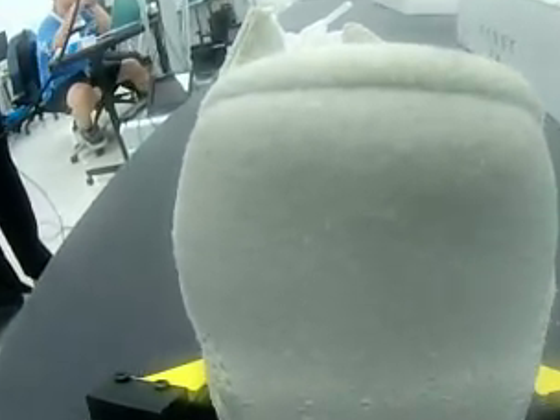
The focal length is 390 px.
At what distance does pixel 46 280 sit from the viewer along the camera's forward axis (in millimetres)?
215

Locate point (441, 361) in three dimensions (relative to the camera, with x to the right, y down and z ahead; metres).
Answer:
(0.025, 0.025, 0.056)

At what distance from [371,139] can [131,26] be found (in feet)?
8.12

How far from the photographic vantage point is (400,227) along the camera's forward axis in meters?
0.05

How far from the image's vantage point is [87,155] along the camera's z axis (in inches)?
100.12

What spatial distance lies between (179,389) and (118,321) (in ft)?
0.38

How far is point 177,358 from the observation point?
154mm

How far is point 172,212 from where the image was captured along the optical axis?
24.9 cm

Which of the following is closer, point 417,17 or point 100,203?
point 100,203

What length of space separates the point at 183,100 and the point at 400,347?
6.314 ft

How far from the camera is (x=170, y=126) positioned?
1.264 feet

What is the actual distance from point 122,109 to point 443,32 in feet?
6.11

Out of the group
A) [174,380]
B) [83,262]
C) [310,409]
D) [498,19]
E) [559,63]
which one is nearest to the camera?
[310,409]

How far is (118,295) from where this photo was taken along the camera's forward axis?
193mm

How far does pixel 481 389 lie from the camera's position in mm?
56

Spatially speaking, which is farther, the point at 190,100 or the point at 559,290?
the point at 190,100

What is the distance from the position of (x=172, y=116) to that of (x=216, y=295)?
0.38 meters

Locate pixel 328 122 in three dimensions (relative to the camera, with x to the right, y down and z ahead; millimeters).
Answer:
(7, -12, 54)

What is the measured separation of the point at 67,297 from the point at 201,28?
4.21 meters

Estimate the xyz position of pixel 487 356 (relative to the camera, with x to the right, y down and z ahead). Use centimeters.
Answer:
(3.4, 2.5, 5.5)

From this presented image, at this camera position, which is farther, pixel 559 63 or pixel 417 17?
pixel 417 17

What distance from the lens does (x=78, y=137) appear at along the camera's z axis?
2.93m

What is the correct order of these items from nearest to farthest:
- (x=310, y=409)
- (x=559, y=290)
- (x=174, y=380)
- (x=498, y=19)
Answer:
(x=310, y=409), (x=174, y=380), (x=559, y=290), (x=498, y=19)
